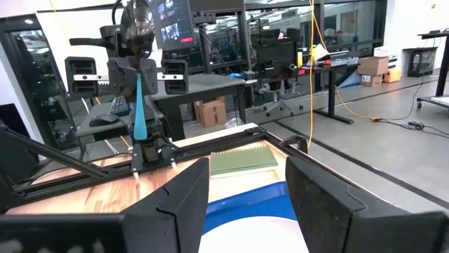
Fingertips to the spoon seen at (138, 84), what's the distance, in inches?
12.6 in.
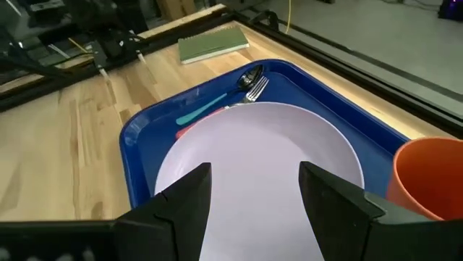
Fingertips to the cup seen at (427, 177), what's the distance, in inches?
8.0 in.
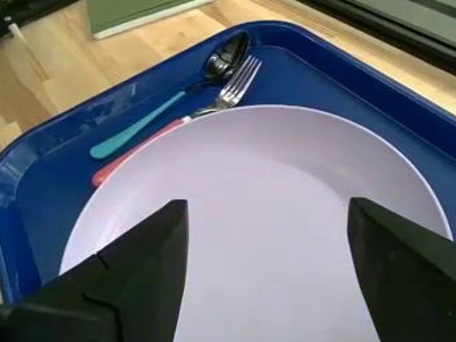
Fingertips to the spoon seen at (119, 140), what's the distance, in inches?
13.1 in.
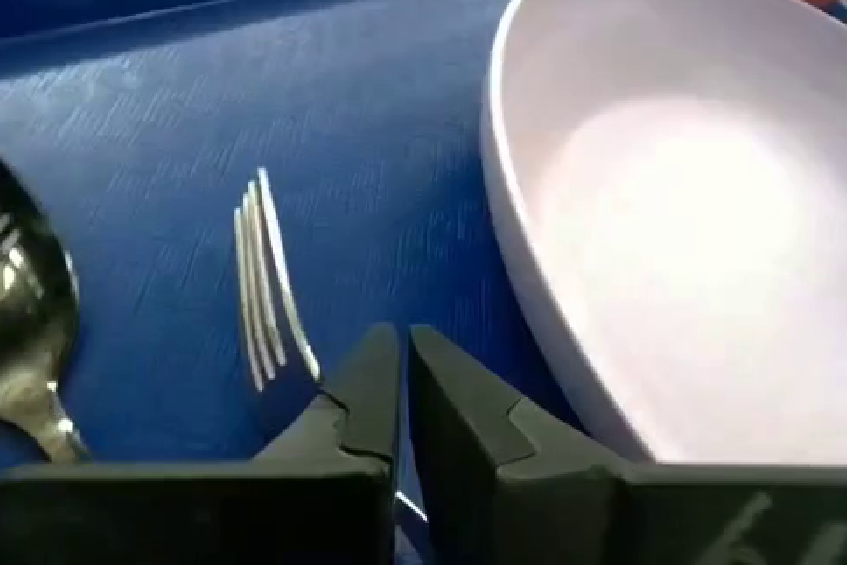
Fingertips to the fork seen at (266, 277), what's the distance, in inches?
1.6 in.
